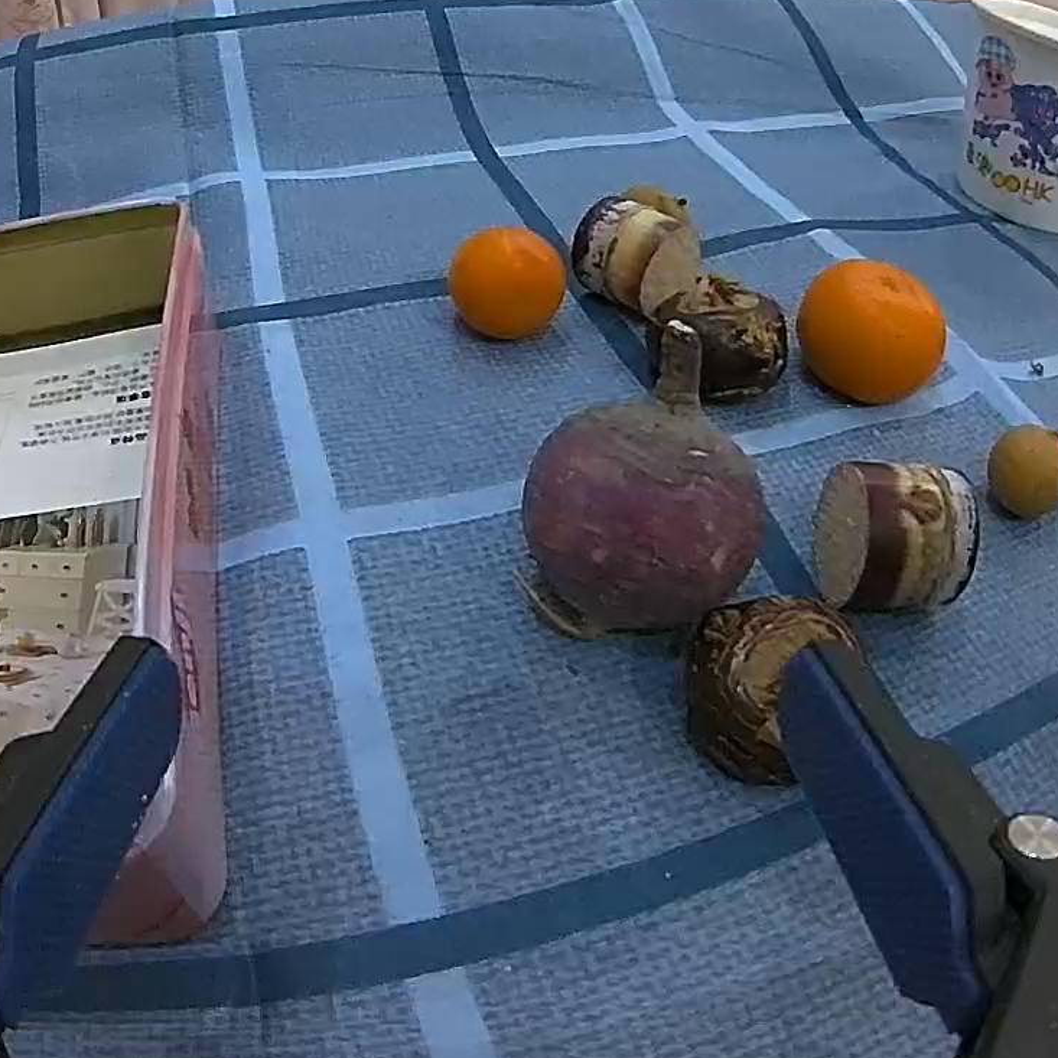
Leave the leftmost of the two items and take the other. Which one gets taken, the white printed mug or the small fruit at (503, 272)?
the white printed mug
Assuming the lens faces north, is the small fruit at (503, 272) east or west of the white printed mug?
west
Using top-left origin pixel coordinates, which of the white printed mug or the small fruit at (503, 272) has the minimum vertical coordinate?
the white printed mug
